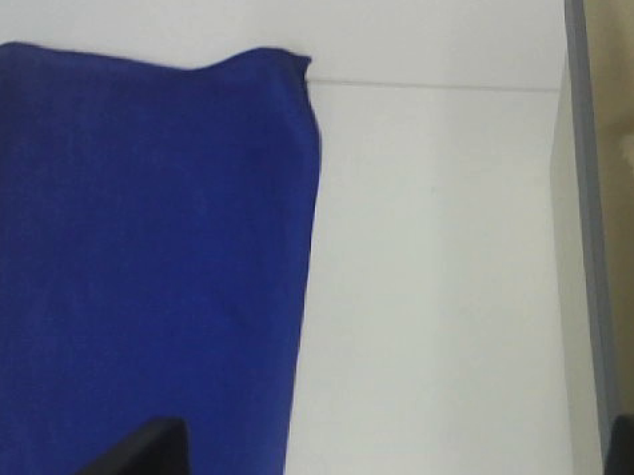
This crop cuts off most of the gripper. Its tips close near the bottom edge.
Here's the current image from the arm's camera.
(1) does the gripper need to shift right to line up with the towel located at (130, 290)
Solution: no
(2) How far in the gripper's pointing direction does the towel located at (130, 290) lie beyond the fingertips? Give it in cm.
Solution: 37.0 centimeters
